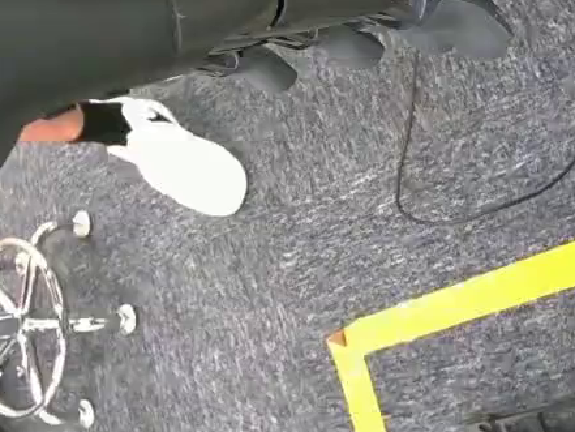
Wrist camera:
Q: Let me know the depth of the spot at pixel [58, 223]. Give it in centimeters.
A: 108.8
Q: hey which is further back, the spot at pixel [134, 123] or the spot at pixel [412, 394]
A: spot at pixel [134, 123]
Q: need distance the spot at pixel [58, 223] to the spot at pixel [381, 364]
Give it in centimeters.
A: 69.4
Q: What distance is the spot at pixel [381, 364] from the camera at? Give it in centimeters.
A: 68.2
